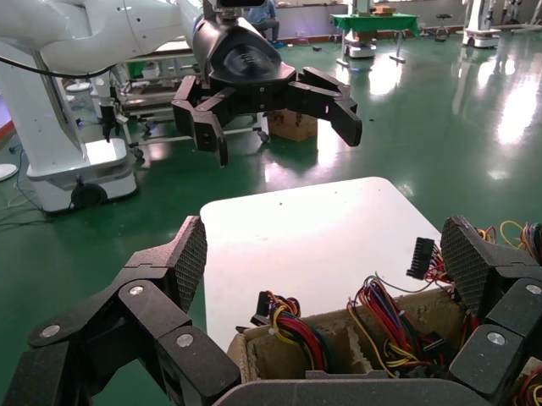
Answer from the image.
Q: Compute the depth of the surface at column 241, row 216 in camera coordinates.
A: Looks like 0.95 meters.
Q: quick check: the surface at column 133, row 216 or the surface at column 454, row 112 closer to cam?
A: It's the surface at column 133, row 216.
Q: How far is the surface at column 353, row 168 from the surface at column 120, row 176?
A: It comes to 1.49 meters.
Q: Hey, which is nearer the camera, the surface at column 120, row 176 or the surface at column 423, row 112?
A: Going with the surface at column 120, row 176.
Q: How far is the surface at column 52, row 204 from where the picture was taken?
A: 2.21 meters.
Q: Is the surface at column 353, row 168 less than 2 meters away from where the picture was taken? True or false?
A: False
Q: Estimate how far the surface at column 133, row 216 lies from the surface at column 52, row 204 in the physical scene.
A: roughly 0.47 meters
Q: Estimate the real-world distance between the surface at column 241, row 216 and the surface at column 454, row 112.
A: 3.00 meters
